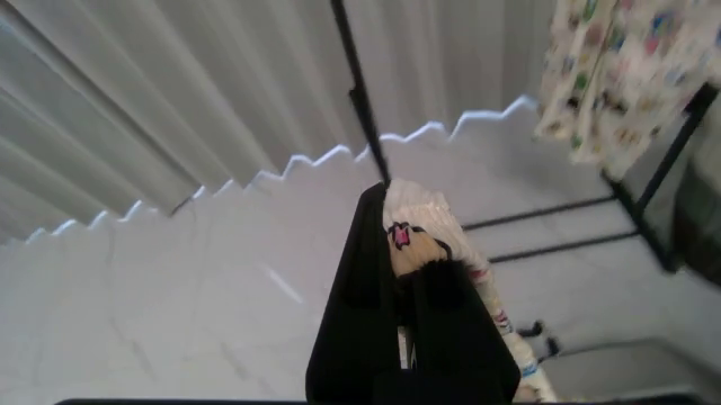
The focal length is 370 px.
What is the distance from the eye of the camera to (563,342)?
3.388ft

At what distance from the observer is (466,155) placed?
4.975ft

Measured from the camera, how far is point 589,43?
28.10 inches

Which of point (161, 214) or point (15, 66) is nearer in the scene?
point (15, 66)

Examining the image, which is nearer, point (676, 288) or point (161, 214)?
point (676, 288)

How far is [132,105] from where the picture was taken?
133.0 centimetres

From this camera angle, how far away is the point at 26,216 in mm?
1832

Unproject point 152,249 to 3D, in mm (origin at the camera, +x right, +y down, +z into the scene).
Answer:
(-973, 210, 1688)

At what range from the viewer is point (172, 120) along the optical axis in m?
1.408

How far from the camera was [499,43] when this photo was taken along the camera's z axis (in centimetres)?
133.1

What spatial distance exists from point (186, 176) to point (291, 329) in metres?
0.895

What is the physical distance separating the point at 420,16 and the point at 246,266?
1148mm

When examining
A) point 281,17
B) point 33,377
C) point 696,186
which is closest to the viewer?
point 696,186

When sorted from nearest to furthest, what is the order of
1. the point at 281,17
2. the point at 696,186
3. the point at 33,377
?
1. the point at 696,186
2. the point at 281,17
3. the point at 33,377

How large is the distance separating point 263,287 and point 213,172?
0.616 m

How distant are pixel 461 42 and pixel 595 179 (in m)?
0.691

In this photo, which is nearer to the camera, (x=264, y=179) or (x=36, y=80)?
(x=36, y=80)

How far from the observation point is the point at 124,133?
1.440 m

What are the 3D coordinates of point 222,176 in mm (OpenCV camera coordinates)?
(-650, -133, 1709)

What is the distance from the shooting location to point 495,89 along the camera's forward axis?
4.914ft

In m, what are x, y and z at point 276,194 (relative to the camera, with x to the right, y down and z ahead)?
(-0.386, -0.047, 1.675)

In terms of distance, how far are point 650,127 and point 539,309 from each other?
622 mm

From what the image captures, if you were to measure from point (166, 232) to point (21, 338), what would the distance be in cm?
73.7
